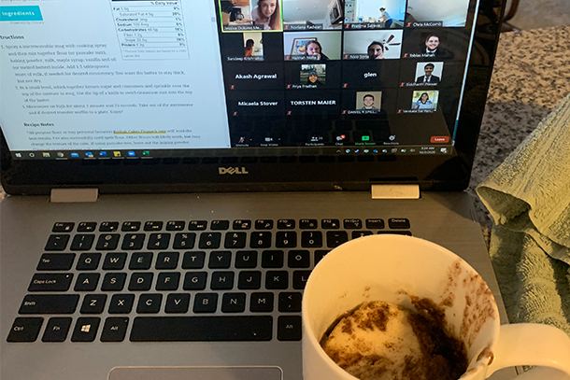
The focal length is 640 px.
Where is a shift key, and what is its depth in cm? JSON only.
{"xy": [49, 303], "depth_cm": 43.9}
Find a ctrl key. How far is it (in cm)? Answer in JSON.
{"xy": [25, 330], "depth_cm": 42.7}
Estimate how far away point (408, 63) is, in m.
0.448
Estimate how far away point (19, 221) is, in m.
0.500
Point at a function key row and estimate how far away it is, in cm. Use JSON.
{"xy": [234, 226], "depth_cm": 48.4}
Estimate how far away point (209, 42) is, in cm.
44.6
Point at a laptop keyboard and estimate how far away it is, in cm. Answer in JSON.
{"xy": [181, 277], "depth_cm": 44.8}
